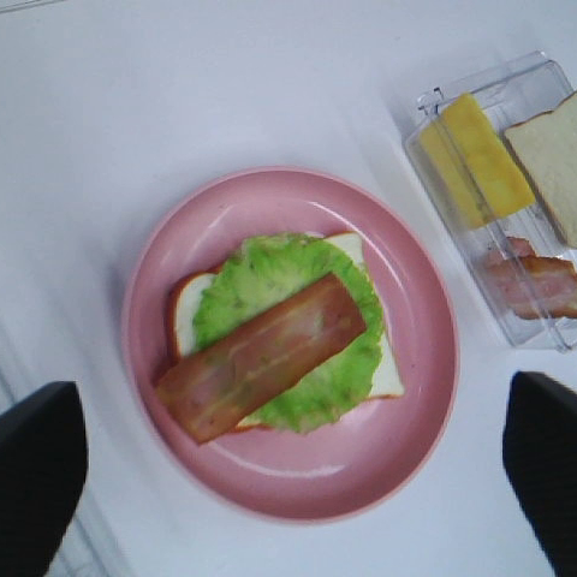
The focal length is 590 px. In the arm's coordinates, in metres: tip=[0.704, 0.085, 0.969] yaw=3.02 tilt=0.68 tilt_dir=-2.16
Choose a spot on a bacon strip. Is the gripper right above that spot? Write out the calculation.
Bacon strip: at (265, 355)
Going straight down, the gripper lands at: (144, 407)
Gap right in the image ≈ 0.062 m
Gap up in the image ≈ 0.029 m
Image right, in the arm's axes = (cos(yaw), sin(yaw)) = (cos(3.02), sin(3.02)) = (-0.993, 0.121)
Image up, in the arm's axes = (-sin(yaw), cos(yaw)) = (-0.121, -0.993)
Move = gap right · image right + gap up · image up = 0.062 · (-0.993, 0.121) + 0.029 · (-0.121, -0.993) = (-0.065, -0.021) m
Target = tip + move = (0.704, 0.085) + (-0.065, -0.021) = (0.639, 0.064) m
Distance to move = √((-0.065)² + (-0.021)²) = 0.068 m
Lined up (within 0.02 m)? 0.068 ≥ 0.02, so no
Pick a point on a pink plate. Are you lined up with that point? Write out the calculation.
Pink plate: at (272, 493)
Going straight down, the gripper lands at: (144, 407)
Gap right in the image ≈ 0.076 m
Gap up in the image ≈ -0.046 m
Image right, in the arm's axes = (cos(yaw), sin(yaw)) = (cos(3.02), sin(3.02)) = (-0.993, 0.121)
Image up, in the arm's axes = (-sin(yaw), cos(yaw)) = (-0.121, -0.993)
Move = gap right · image right + gap up · image up = 0.076 · (-0.993, 0.121) + (-0.046) · (-0.121, -0.993) = (-0.070, 0.055) m
Target = tip + move = (0.704, 0.085) + (-0.070, 0.055) = (0.634, 0.140) m
Distance to move = √((-0.070)² + 0.055²) = 0.089 m
Lined up (within 0.02 m)? 0.089 ≥ 0.02, so no
